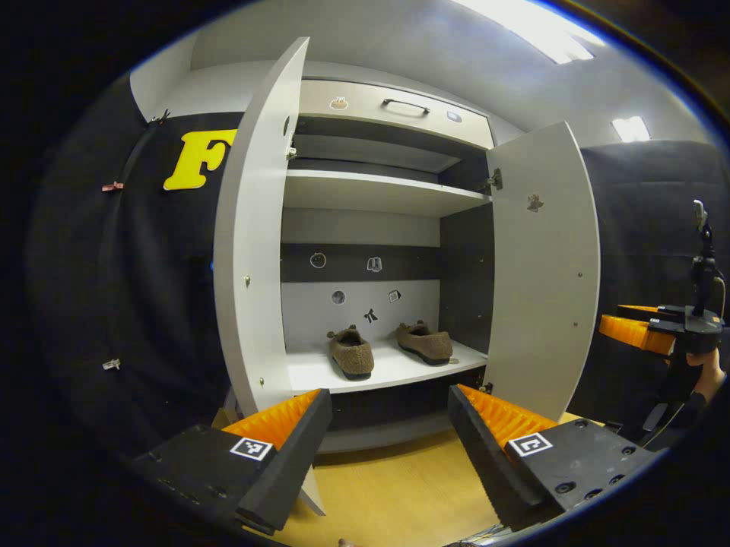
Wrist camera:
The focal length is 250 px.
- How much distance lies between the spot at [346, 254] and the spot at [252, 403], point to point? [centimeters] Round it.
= 58
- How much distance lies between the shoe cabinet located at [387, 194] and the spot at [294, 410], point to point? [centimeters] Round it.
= 52
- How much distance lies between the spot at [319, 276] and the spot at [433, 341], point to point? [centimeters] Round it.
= 36
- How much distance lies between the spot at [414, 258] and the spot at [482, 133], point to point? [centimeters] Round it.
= 48
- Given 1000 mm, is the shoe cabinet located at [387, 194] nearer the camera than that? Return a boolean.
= true
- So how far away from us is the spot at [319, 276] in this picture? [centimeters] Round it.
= 67
